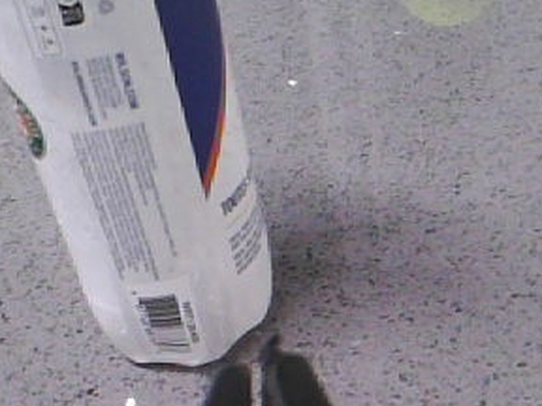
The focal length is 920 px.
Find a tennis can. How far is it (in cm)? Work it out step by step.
Position in the image: (106, 57)
Edge pixels: (15, 99), (219, 20)
Apparent size = √((219 - 15)² + (99 - 20)²) = 219 px
True size ≈ 6.6 cm
Depth = focal length · true size / apparent size = 920 · 6.6 / 219 = 27.7 cm
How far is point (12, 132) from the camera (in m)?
0.52
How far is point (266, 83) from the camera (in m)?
0.52
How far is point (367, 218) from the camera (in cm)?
41.0
